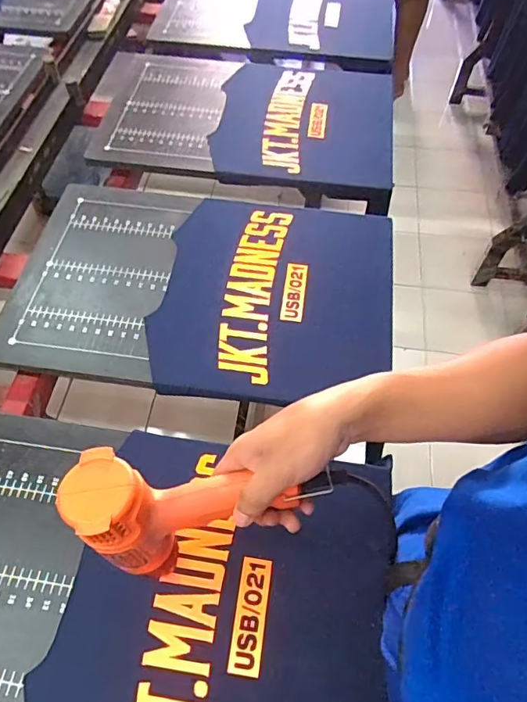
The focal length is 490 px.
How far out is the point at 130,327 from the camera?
2.460 ft

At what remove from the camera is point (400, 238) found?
7.450ft

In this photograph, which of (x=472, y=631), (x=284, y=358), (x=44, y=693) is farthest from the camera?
(x=284, y=358)

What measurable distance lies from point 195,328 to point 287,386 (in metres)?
0.172

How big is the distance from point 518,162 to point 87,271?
4.988 ft

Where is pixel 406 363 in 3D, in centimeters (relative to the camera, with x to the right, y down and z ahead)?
(52.1, 5.5, 182.7)

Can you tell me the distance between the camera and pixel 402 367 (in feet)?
5.945

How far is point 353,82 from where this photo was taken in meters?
1.193

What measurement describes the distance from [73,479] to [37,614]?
0.871ft

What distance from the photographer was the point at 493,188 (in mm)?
2525

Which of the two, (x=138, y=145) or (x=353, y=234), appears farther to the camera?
(x=138, y=145)

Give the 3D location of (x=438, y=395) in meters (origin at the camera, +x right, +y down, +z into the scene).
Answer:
(0.142, 0.038, 0.403)

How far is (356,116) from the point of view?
1148 millimetres

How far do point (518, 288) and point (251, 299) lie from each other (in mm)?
1704

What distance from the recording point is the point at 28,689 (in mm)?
467

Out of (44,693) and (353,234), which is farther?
(353,234)

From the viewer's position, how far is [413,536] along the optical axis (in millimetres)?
520

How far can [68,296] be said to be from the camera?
0.785 meters

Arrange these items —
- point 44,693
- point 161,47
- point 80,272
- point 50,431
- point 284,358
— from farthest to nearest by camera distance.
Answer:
point 161,47
point 80,272
point 284,358
point 50,431
point 44,693

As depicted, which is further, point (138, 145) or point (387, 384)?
point (138, 145)

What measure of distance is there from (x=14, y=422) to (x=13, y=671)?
30.0 centimetres

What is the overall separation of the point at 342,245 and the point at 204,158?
356 mm

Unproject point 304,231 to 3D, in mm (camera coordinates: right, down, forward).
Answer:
(70, -210, 897)
